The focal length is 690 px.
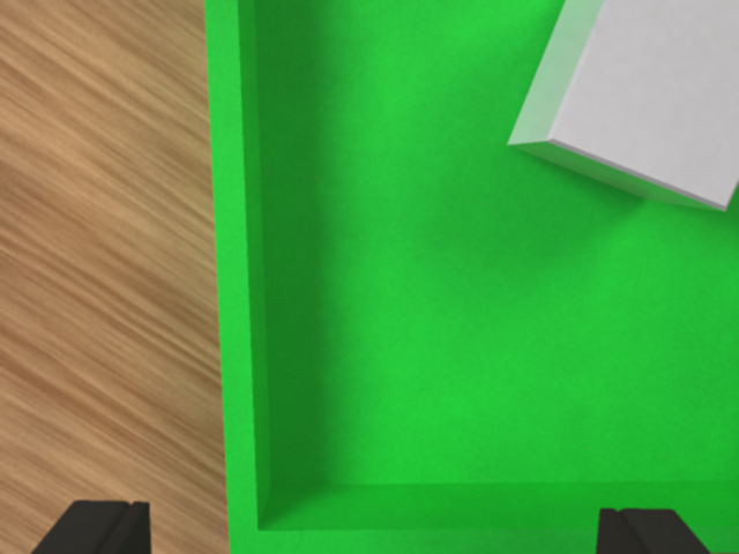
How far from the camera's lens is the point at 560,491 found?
0.16 m

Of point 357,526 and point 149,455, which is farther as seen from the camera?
point 149,455

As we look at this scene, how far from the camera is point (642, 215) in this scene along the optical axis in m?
0.15

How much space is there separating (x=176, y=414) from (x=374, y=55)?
92 mm

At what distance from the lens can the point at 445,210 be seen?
15.0cm

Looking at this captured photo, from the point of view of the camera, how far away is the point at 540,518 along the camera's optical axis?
144mm

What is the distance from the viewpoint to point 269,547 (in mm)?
141

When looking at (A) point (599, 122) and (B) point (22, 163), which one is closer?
(A) point (599, 122)

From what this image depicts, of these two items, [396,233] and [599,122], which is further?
[396,233]

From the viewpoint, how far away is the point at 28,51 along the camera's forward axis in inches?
5.77

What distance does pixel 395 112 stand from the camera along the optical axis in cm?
14.6

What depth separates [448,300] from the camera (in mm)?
153

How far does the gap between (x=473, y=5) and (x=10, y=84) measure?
0.326 feet

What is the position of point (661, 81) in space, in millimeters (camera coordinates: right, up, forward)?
(48, 32, 113)

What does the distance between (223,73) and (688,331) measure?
0.11 metres

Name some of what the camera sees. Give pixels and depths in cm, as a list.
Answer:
- block [641,98]: 11.4 cm
- tray [449,298]: 15.3 cm

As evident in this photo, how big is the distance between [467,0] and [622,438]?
0.10 m

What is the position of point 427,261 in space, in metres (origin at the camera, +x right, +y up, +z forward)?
(0.013, 0.003, 0.152)
